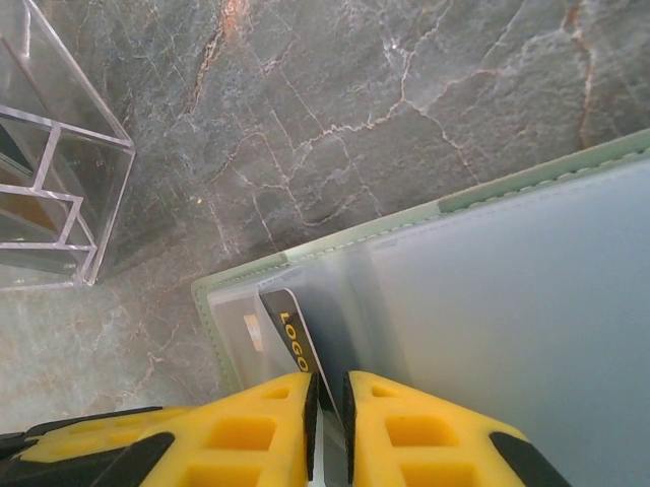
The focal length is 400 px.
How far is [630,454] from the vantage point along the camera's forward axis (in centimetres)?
7.3

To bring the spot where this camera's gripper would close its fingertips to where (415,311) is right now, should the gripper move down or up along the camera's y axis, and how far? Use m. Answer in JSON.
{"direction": "up", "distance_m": 0.018}

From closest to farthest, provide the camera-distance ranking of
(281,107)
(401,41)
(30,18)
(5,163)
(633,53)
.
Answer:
(633,53) → (401,41) → (281,107) → (5,163) → (30,18)

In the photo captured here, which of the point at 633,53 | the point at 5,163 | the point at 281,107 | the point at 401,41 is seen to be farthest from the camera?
the point at 5,163

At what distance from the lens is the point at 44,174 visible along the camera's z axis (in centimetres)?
13.8

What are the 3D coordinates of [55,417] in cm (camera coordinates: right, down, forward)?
(-21.2, 13.8, 30.5)

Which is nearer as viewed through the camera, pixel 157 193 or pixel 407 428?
pixel 407 428

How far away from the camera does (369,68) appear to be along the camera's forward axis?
89mm

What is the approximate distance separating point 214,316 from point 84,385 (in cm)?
16.5

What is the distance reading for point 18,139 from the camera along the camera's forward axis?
0.124 metres

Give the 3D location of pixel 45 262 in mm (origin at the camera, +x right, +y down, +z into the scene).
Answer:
(-125, 10, 173)

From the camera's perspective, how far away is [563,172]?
7.1 centimetres

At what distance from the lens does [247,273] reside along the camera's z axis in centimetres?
12.9

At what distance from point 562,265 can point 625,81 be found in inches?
1.30

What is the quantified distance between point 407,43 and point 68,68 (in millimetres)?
164

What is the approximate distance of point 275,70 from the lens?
10.5cm

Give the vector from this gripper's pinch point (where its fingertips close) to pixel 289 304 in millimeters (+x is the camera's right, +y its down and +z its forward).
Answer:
(-10, -18, 9)

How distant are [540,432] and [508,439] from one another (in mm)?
31

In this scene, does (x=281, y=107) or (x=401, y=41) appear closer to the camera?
(x=401, y=41)

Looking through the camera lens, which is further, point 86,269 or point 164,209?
point 86,269

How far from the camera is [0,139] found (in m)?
0.120

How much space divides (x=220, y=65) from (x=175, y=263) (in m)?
0.076

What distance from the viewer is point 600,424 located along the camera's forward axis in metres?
0.076

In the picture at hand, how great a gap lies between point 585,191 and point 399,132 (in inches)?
1.49

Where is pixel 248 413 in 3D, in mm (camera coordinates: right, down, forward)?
(-14, 31, 70)

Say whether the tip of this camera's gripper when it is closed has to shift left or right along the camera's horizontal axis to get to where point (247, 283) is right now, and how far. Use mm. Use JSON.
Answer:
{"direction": "left", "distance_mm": 27}

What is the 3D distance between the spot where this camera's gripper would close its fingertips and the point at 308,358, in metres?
0.012
